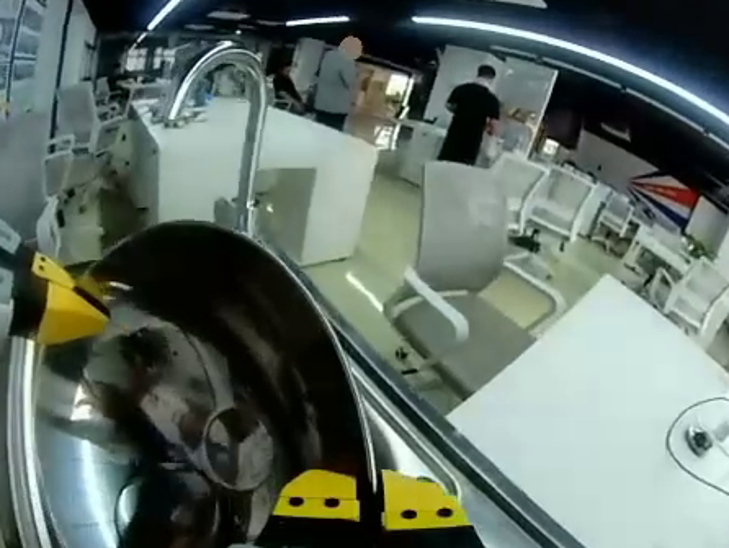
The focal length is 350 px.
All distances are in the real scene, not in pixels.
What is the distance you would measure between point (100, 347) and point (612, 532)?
0.536m

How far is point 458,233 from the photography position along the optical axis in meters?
1.122

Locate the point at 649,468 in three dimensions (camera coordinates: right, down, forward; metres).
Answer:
(0.454, 0.303, 0.343)

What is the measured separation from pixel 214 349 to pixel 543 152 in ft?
13.931

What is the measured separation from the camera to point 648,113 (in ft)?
10.814

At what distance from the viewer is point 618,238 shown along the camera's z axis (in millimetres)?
4262

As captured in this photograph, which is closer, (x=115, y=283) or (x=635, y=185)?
(x=115, y=283)

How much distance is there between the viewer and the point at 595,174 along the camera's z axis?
13.979 feet

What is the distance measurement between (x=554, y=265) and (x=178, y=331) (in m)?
3.584

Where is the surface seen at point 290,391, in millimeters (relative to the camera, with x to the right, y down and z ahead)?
(-31, 48, 135)

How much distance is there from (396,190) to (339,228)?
81.29 inches

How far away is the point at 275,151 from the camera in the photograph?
155.3 cm

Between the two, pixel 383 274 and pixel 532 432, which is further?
pixel 383 274

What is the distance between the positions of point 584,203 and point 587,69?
2.432 m

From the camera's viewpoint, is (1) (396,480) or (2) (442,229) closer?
(1) (396,480)

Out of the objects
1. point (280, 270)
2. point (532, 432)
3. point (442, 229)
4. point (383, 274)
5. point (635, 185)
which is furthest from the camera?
point (635, 185)

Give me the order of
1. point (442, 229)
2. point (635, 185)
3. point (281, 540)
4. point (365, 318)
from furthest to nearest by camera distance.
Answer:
point (635, 185) > point (365, 318) > point (442, 229) > point (281, 540)

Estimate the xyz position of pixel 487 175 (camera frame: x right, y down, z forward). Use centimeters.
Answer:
(44.3, -36.3, 117.0)

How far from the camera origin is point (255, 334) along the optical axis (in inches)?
5.54

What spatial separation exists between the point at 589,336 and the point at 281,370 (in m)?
0.755

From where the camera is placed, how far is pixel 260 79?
346 millimetres

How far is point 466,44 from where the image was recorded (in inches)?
150.44

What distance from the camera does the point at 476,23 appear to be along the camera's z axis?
331.1 cm
